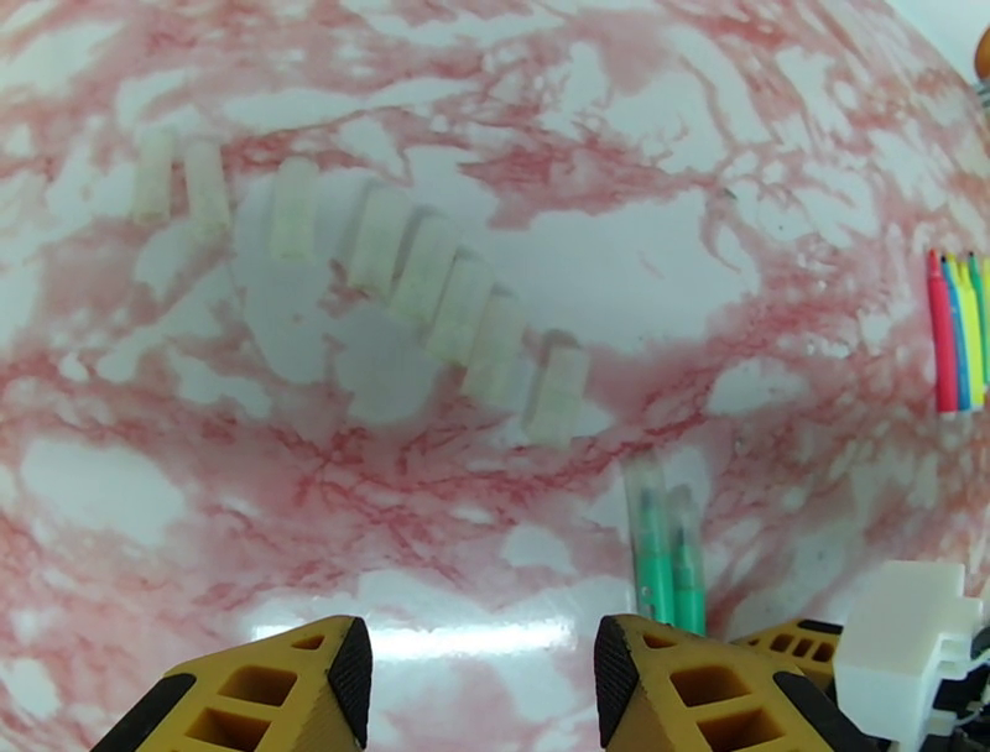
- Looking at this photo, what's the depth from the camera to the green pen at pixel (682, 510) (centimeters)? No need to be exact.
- 21 cm.
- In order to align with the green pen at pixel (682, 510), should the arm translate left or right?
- Right.
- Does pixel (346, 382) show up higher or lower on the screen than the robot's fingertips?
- Higher.
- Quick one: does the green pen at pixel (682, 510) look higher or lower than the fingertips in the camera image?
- Higher.
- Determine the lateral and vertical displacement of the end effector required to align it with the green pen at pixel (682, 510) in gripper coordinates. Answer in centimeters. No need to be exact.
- Right 8 cm, down 6 cm.
